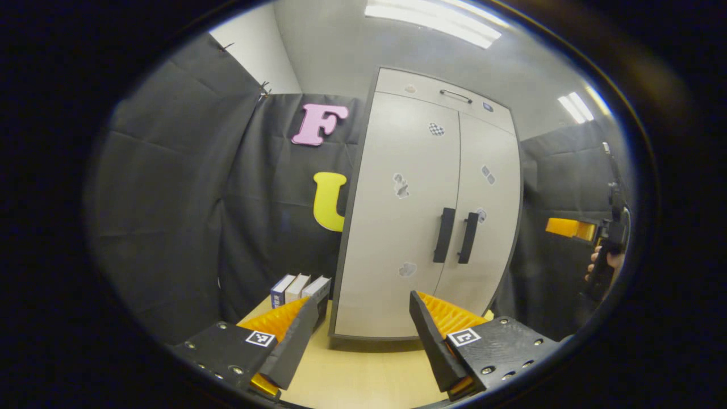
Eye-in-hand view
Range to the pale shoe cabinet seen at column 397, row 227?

About 41.7 cm

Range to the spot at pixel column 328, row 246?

About 89.5 cm

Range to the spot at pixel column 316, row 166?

About 94.5 cm

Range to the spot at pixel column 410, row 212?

About 41.8 cm

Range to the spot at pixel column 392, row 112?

About 41.5 cm

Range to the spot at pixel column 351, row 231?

About 41.6 cm

